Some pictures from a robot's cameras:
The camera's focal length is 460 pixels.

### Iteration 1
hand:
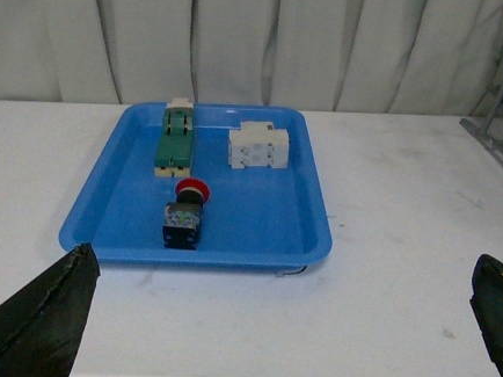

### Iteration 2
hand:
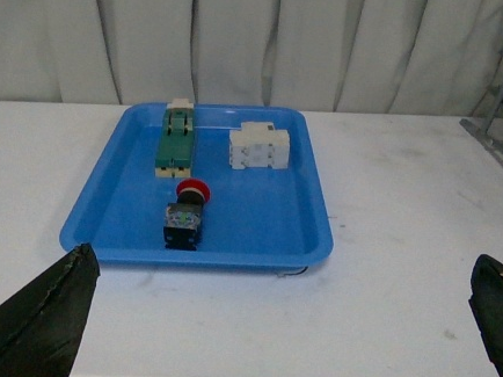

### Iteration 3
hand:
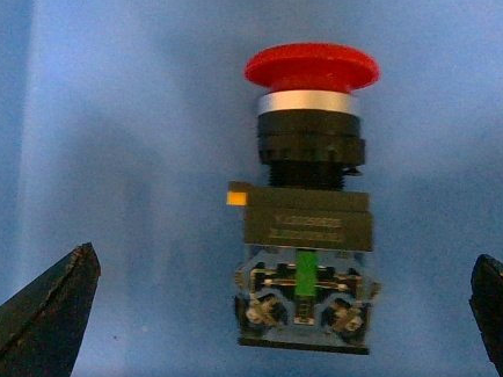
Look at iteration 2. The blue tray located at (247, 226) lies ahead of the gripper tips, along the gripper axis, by 32 cm.
